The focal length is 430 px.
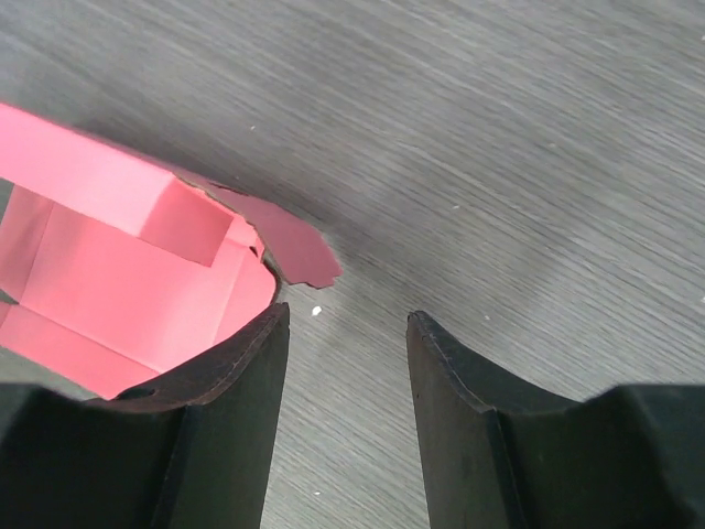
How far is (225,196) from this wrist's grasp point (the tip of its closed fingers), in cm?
6.0

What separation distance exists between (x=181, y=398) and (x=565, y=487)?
0.186 ft

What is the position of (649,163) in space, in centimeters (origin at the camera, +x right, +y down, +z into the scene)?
(12.6, -4.3, 18.1)

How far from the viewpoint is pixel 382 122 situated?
201 millimetres

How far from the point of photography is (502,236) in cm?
19.5

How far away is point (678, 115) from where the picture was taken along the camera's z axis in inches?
7.00

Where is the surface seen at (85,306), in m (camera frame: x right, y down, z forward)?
(-0.151, 0.024, 0.239)

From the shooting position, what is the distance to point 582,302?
7.54 inches

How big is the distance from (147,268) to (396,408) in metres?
0.150

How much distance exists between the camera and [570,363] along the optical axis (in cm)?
19.5

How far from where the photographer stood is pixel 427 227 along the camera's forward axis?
0.660 feet

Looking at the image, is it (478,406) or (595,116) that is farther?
(595,116)

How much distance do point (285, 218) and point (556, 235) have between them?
120 millimetres

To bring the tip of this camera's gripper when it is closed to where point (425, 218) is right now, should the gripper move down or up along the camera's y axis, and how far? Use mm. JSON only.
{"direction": "up", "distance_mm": 39}

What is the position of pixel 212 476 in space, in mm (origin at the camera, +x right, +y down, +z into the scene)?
(-23, 35, 70)

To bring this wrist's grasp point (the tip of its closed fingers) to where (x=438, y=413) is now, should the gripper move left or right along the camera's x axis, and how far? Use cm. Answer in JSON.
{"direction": "right", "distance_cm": 2.1}

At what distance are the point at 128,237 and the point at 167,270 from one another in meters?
0.029

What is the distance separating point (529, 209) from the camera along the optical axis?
19.2cm

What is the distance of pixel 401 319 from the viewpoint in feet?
0.681

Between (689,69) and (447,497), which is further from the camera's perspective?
(689,69)

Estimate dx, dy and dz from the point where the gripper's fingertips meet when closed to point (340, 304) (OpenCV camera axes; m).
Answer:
(-0.004, 0.002, 0.063)

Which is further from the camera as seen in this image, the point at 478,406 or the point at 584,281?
the point at 584,281

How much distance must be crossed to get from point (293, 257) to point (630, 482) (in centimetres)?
14.1

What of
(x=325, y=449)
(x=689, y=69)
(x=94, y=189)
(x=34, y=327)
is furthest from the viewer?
(x=34, y=327)

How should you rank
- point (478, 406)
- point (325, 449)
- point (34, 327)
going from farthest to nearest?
point (34, 327)
point (325, 449)
point (478, 406)

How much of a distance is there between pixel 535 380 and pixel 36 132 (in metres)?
0.221

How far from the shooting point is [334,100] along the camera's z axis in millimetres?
204
